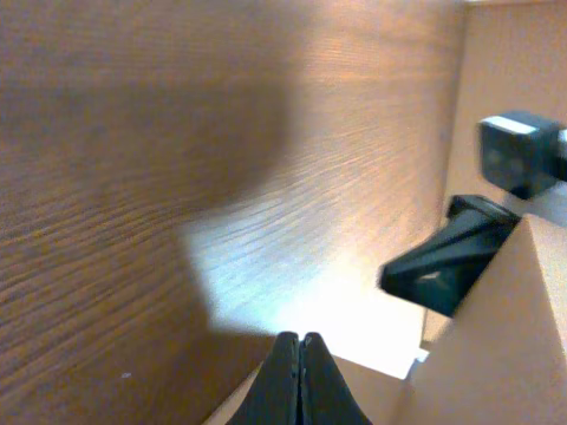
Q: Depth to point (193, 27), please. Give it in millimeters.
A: 174
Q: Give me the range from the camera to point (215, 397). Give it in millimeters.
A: 237
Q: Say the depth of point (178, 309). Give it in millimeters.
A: 197
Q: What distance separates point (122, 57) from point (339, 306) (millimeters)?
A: 314
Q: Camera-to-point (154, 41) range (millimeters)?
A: 159
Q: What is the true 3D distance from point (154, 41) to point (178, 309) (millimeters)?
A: 125
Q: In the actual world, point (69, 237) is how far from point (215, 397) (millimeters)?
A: 145
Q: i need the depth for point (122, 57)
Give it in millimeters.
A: 148
